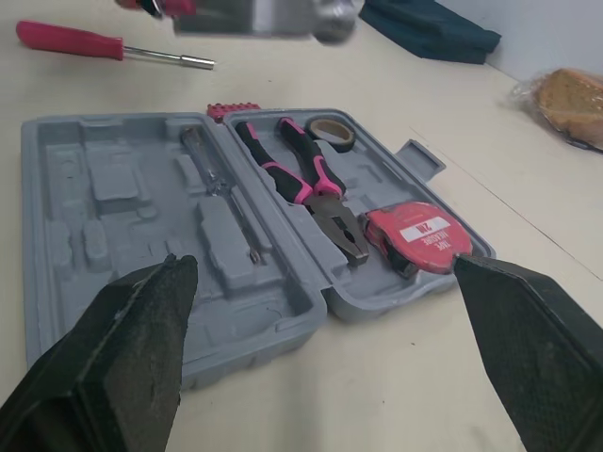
(1) Can you tell how far the spot at [287, 179] is from the camera?
Solution: Depth: 251 mm.
(2) Can you tell how far the spot at [548, 302] is from the camera?
Solution: Depth: 66 mm.
(3) Can you tell how far the spot at [373, 159] is from the camera?
Solution: Depth: 315 mm.
